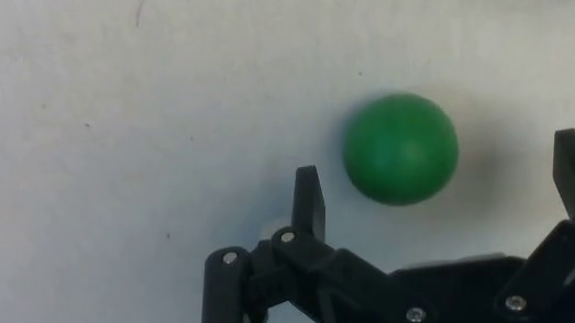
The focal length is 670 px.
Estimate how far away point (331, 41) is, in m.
0.25
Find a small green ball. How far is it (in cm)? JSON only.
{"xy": [401, 148], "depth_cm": 23.8}
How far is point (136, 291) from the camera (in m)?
0.32
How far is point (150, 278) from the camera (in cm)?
31.9
